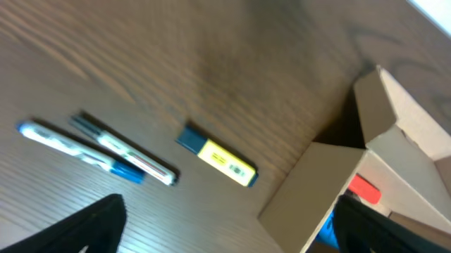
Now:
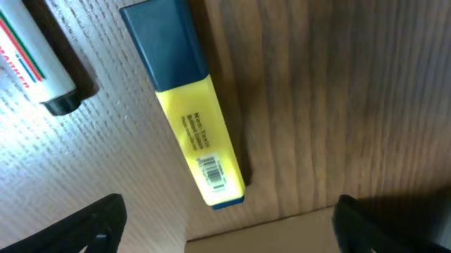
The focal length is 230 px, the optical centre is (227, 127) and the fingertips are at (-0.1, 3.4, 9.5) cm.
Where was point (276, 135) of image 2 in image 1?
[248, 142]
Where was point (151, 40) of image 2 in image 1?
[186, 141]
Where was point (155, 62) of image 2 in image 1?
[190, 145]
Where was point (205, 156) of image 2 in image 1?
[227, 164]
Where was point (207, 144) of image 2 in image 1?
[225, 160]
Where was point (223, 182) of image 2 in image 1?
[242, 171]
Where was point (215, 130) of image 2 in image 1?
[224, 154]
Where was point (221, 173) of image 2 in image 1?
[238, 168]
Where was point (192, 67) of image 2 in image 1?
[201, 139]
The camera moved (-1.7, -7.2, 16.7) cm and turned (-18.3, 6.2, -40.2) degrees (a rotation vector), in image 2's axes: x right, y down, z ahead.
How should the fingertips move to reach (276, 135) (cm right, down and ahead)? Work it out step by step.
Same point in image 1: (248, 142)
Lens distortion: small
Corrected for the turn = (248, 142) rotated by (18.3, -6.2, 40.2) degrees = (235, 75)
Disparity in y = 75 − 135 = -60 px
Pixels from centre = 75 − 127 = -52 px
Depth = (focal length × move down − pixels from centre × move ahead) / disparity = (230 × (-7.2) − (-52) × 16.7) / (-60) = (-1656 − (-868.4)) / (-60) = -787.6 / (-60) = 13.1 cm
Right of the camera = (x − centre x) × depth / focal length = (276 − 227) × 13.1 / 230 = 2.8 cm
Down from the camera = (y − centre y) × depth / focal length = (135 − 127) × 13.1 / 230 = 0.5 cm
Offset = (right, down, depth) − fingertips = (2.8, 0.5, 13.1) − (-0.1, 3.4, 9.5) = (2.9, -2.9, 3.6) cm
Would the fingertips close on that exact spot? no
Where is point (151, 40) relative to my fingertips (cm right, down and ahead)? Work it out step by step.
Same point in image 1: (186, 141)
Lens distortion: small, but the point shifts too little to triangulate reliably
Depth ≈ 8.5 cm
Right of the camera = (x − centre x) × depth / focal length = (151 − 227) × 8.5 / 230 = -2.8 cm
Down from the camera = (y − centre y) × depth / focal length = (40 − 127) × 8.5 / 230 = -3.2 cm
Offset = (right, down, depth) − fingertips = (-2.8, -3.2, 8.5) − (-0.1, 3.4, 9.5) = (-2.7, -6.6, -1.0) cm
Would the fingertips close on that exact spot? no
